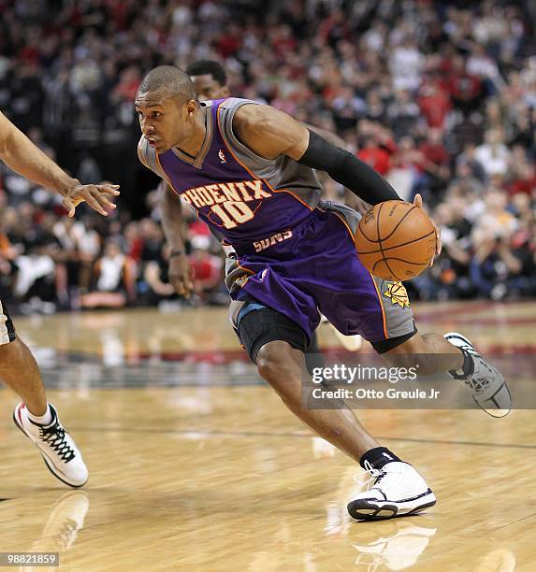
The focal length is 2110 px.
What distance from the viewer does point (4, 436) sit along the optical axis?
11.0m

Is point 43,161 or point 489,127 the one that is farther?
point 489,127

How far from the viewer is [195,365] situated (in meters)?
16.6

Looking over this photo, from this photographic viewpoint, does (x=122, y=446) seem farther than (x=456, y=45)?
No

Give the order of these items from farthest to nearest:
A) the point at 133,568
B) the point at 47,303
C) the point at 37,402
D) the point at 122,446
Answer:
the point at 47,303 > the point at 122,446 > the point at 37,402 > the point at 133,568

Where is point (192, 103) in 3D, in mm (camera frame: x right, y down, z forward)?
(-291, -701, 8078)

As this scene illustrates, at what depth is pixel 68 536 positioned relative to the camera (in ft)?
22.7

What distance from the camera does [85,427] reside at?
37.6 ft

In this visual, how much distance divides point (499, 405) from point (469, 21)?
89.7 ft

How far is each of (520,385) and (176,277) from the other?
14.3 ft

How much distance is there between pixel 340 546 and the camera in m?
6.47

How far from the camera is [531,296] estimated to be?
98.1 ft

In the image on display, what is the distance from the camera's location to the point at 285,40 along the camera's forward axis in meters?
38.7

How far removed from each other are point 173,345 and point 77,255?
12377 millimetres

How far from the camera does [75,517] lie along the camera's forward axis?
24.8 feet

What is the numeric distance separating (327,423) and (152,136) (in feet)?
4.25

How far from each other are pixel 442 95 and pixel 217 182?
25.9 meters

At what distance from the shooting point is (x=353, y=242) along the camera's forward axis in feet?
27.9

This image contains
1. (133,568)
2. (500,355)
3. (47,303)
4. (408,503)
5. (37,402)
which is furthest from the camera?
(47,303)

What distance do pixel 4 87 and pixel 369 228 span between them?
30569 millimetres

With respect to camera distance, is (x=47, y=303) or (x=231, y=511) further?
(x=47, y=303)

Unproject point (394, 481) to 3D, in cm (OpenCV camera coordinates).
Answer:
(44, 68, 734)

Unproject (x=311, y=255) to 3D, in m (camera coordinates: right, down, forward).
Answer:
(0.17, -0.12, 8.40)
